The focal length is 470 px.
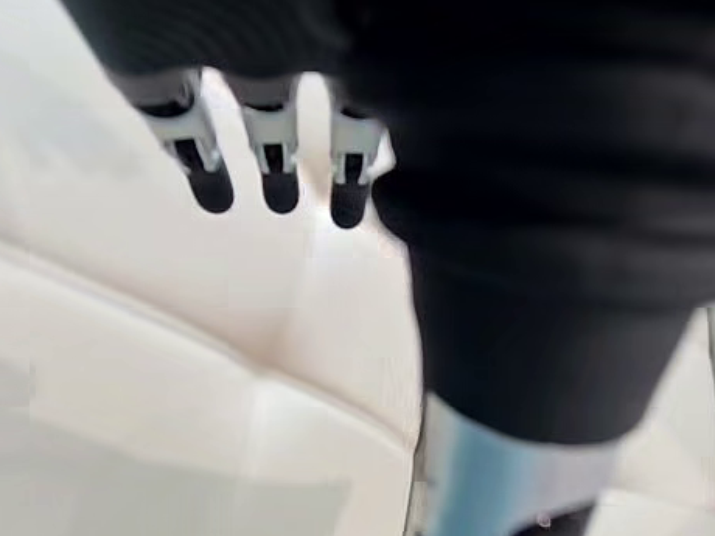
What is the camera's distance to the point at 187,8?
67 millimetres

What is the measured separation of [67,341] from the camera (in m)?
0.225

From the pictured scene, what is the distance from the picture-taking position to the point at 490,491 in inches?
2.63

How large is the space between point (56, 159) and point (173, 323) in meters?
0.104

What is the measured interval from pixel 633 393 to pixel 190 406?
261mm

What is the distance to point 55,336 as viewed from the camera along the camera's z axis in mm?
221

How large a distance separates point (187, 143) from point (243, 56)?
2.75 inches

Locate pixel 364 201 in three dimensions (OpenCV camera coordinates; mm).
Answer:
(2, -26, 187)

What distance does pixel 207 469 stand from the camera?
0.277m

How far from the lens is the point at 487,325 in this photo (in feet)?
0.198

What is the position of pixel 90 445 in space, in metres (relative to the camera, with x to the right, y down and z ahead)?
(-0.135, 0.090, 0.226)

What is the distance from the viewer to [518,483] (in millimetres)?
65

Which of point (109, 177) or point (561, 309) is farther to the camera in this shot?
point (109, 177)

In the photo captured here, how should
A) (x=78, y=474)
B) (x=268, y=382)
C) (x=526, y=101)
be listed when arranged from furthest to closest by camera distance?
(x=268, y=382) → (x=78, y=474) → (x=526, y=101)

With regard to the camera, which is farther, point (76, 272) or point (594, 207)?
point (76, 272)

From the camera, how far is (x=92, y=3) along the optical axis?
0.230ft

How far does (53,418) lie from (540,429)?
0.234 metres

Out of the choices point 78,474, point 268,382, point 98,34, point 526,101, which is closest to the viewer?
point 526,101

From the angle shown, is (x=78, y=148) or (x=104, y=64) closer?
(x=104, y=64)

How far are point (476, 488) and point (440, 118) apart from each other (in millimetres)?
52

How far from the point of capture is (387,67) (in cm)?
5.7

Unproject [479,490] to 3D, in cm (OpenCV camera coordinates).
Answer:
(1.8, 3.3, 6.8)

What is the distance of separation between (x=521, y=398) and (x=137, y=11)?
7.6 cm
